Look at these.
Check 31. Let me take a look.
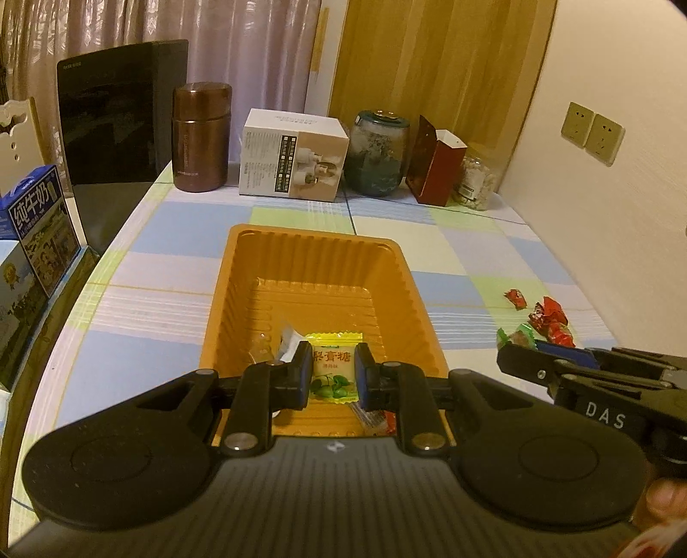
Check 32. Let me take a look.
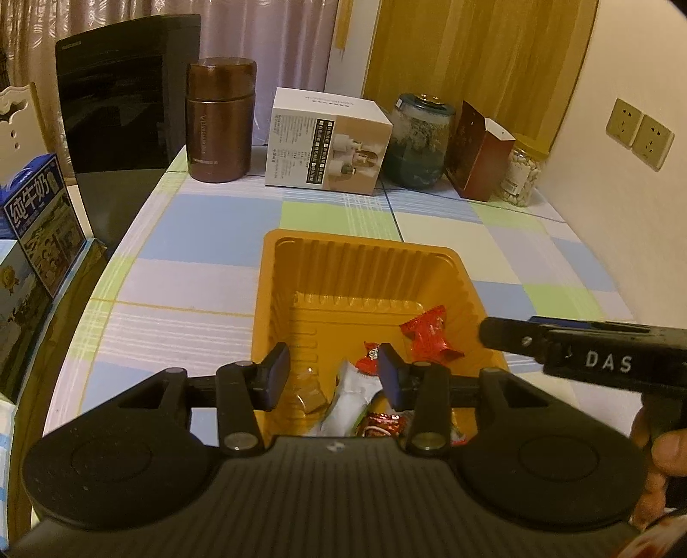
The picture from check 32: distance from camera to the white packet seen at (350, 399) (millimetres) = 245
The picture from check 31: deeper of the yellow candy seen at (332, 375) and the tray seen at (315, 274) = tray
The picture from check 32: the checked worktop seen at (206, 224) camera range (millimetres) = 411
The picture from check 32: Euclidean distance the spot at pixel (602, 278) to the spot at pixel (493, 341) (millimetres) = 556
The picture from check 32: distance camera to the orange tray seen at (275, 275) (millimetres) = 284
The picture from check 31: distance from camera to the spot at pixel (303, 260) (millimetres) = 405
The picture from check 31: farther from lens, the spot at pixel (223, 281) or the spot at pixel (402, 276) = spot at pixel (402, 276)
